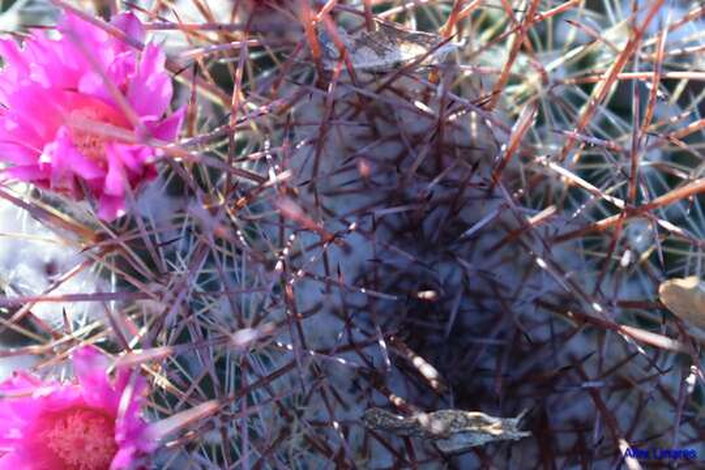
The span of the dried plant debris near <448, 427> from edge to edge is 0.005 meters.
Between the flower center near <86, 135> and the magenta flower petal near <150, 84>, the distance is 0.009 meters.
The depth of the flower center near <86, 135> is 0.152 meters.
